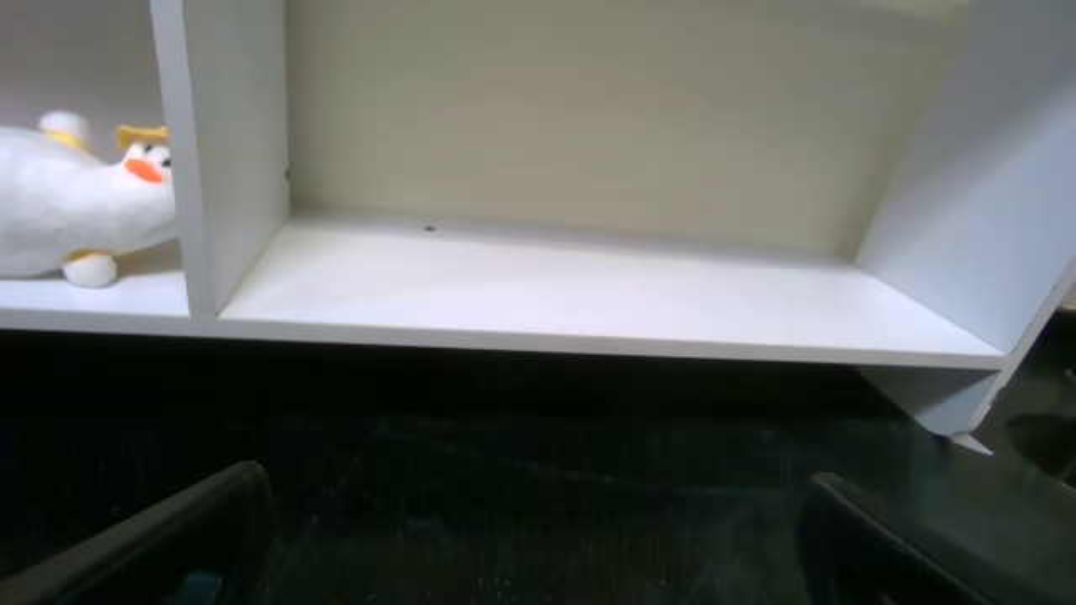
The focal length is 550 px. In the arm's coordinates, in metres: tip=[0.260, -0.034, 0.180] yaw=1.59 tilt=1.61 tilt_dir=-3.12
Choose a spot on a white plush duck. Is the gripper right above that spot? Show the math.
White plush duck: pixel (88, 210)
Spot straight below the gripper: below the image
Gap right in the image ≈ -0.241 m
Gap up in the image ≈ 0.207 m
Image right, in the arm's axes = (cos(yaw), sin(yaw)) = (cos(1.59), sin(1.59)) = (-0.019, 1.000)
Image up, in the arm's axes = (-sin(yaw), cos(yaw)) = (-1.000, -0.019)
Move = gap right · image right + gap up · image up = -0.241 · (-0.019, 1.000) + 0.207 · (-1.000, -0.019) = (-0.202, -0.245) m
Goal = tip + move = (0.260, -0.034) + (-0.202, -0.245) = (0.058, -0.279) m
Length of the move = √((-0.202)² + (-0.245)²) = 0.318 m
Lined up (within 0.02 m)? 0.318 ≥ 0.02, so no
